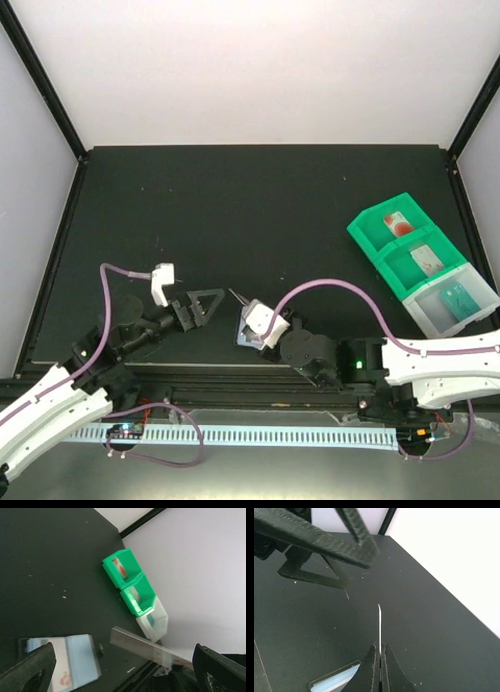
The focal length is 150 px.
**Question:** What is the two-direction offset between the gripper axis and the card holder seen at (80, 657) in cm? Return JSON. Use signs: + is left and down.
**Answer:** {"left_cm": 8.7, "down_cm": 15.9}

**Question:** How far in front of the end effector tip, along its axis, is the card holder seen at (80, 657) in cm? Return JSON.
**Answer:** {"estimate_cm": 14.8}

